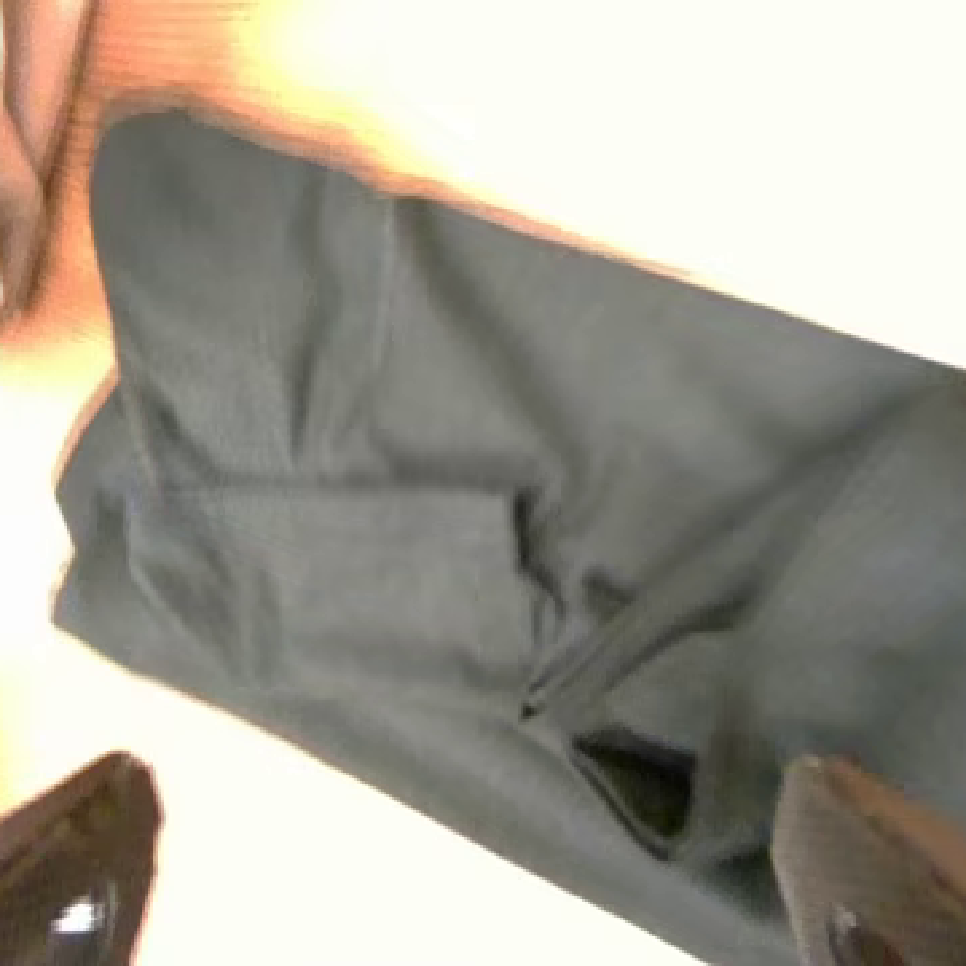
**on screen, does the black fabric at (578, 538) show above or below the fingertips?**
The black fabric at (578, 538) appears above the fingertips in the picture.

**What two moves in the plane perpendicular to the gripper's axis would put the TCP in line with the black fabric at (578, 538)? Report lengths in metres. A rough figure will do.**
Go 0.03 m right and 0.05 m down.

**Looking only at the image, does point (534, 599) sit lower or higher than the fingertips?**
In the image, point (534, 599) appears higher than the fingertips.

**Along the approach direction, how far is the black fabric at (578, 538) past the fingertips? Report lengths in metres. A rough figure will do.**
Estimated 0.15 m.

